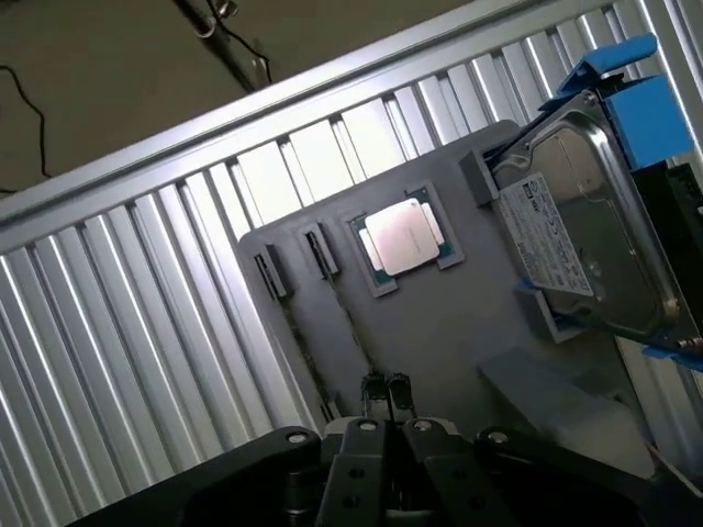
Q1. Looking at this photo, is the spot at pixel (307,405) or the hard drive at (580,254) farther from where the picture was taken? Answer in a sentence.
A1. Of the spot at pixel (307,405) and the hard drive at (580,254), the camera is farther from the spot at pixel (307,405).

Q2. What's the z-distance of the holder at (438,317) from the camera? Answer in a sentence.
A2. The holder at (438,317) has a depth from the camera of 289 millimetres.

Q3. The square silver processor at (402,236) — depth? Answer in a sentence.
A3. The square silver processor at (402,236) lies at roughly 276 millimetres from the camera.

